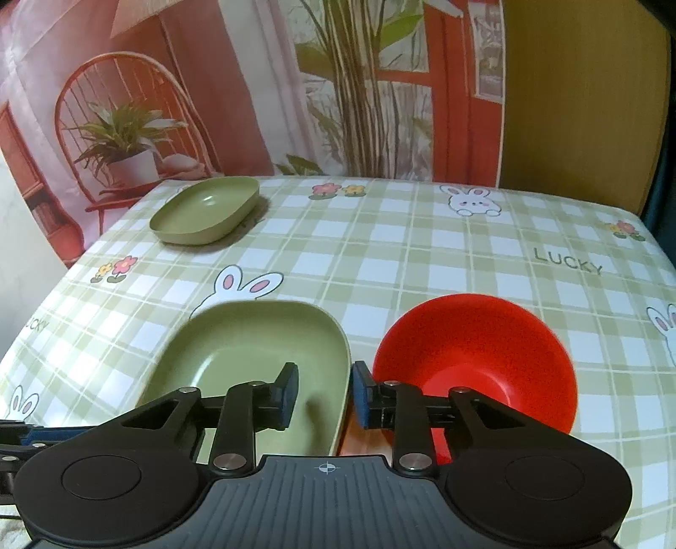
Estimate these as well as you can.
<question>closest to cam between the green-and-white checked cloth at column 423, row 262 and the chair at column 169, row 105?</question>
<answer>The green-and-white checked cloth.</answer>
<question>So how far is the green-and-white checked cloth at column 423, row 262 from the round glossy red plastic bowl at column 477, row 355 in millimeters?</question>
<answer>129 mm.</answer>
<question>Which is more close to camera, the round glossy red plastic bowl at column 477, row 355 or point column 457, row 177?</question>
<answer>The round glossy red plastic bowl at column 477, row 355.</answer>
<question>What's the distance from my viewpoint to point column 161, row 286 in millimeters?</question>
<answer>329 mm.</answer>
<question>Which one is more distant from the lens: point column 262, row 150 or point column 124, row 376?</question>
<answer>Point column 262, row 150.</answer>
